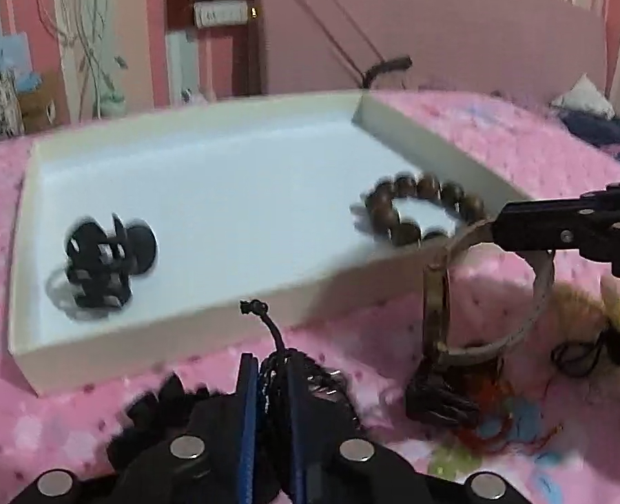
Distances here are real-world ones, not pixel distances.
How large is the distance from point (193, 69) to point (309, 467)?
45.72 inches

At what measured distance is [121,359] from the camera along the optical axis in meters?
0.163

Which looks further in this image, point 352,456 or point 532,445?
point 532,445

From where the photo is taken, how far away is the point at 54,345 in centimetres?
14.2

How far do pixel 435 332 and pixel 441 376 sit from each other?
0.020 m

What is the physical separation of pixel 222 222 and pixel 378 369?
0.142 m

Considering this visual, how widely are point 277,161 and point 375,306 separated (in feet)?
0.564

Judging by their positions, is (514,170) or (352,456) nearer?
(352,456)

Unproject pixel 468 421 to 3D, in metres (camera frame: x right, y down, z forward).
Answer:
(0.065, 0.067, 0.154)

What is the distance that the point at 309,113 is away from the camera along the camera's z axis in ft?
1.323

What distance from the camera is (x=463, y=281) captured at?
24.3cm

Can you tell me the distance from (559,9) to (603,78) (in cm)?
58.1

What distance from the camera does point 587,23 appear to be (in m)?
1.519

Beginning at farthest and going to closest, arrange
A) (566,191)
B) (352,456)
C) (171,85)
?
(171,85) → (566,191) → (352,456)

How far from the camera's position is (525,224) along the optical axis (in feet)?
0.566

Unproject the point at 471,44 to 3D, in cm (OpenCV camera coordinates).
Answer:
(56.7, -71.0, 126.7)

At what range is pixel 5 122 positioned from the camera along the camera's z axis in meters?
0.573

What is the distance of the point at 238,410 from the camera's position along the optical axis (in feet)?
0.292

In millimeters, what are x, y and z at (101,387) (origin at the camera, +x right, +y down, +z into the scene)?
(-91, 60, 165)

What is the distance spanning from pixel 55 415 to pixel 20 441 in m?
0.020

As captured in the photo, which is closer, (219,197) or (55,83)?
(219,197)

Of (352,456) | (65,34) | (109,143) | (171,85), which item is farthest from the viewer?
(171,85)

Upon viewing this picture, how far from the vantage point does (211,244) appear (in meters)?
0.252
